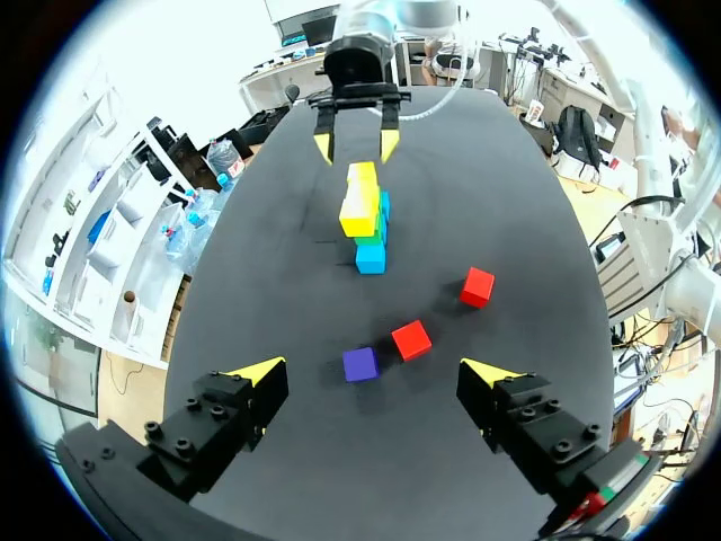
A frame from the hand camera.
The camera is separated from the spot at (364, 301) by 28.1 centimetres.
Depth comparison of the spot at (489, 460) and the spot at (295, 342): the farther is the spot at (295, 342).
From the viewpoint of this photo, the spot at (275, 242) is 34.7 centimetres away.
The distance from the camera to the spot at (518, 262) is 27.1 centimetres.
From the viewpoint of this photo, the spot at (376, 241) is 26.9 centimetres away.
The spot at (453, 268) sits 28.3 centimetres from the camera.
